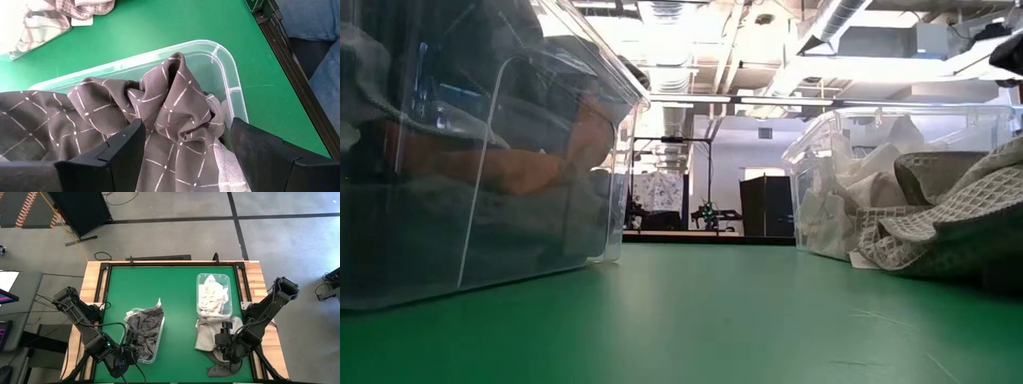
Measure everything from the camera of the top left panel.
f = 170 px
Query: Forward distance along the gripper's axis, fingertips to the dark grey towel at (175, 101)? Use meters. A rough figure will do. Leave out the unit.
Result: 0.05
